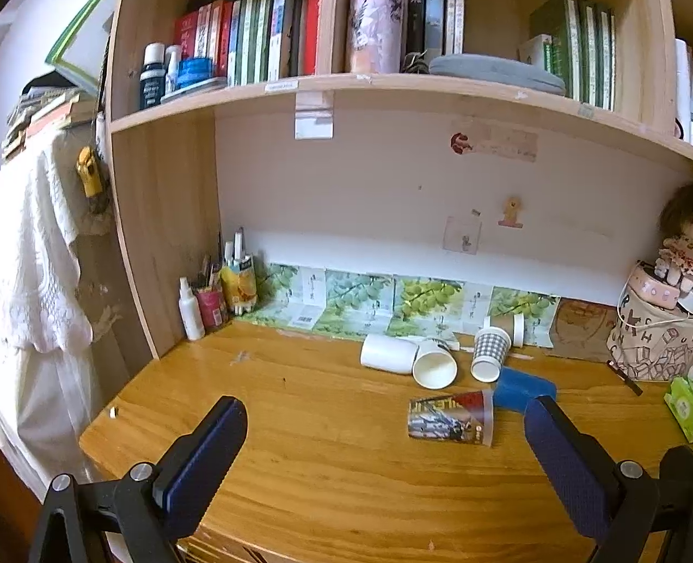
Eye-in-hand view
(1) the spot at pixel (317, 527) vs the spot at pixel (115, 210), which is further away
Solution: spot at pixel (115, 210)
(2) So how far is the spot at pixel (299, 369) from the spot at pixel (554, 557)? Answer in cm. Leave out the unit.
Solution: 50.1
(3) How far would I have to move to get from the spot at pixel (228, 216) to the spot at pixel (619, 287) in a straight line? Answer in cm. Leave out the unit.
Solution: 91.0
